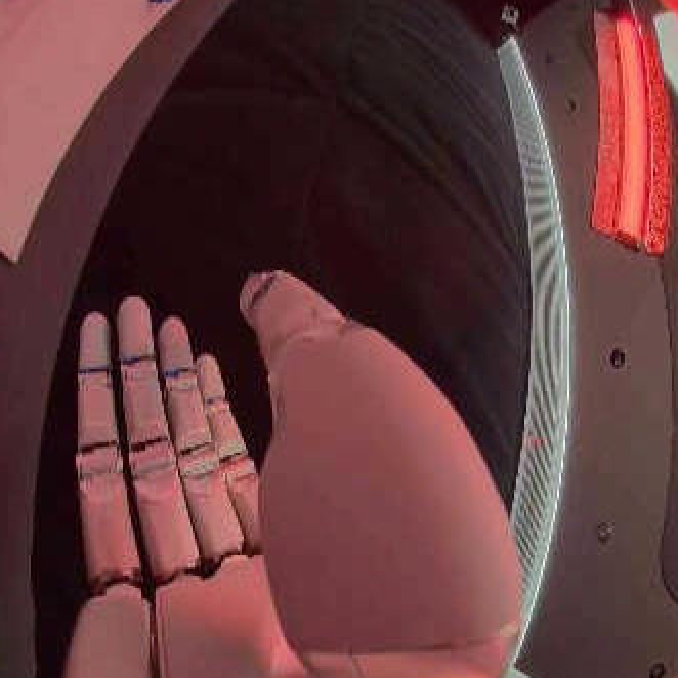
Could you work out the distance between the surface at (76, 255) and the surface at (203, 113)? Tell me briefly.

My estimate is 8in.

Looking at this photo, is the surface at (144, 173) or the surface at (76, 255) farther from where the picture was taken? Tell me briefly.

The surface at (144, 173) is farther.

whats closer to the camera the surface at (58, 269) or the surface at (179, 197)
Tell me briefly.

It's the surface at (58, 269).

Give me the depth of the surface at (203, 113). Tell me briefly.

Around 11in.

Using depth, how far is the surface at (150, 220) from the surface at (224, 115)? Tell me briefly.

That's roughly 6in.

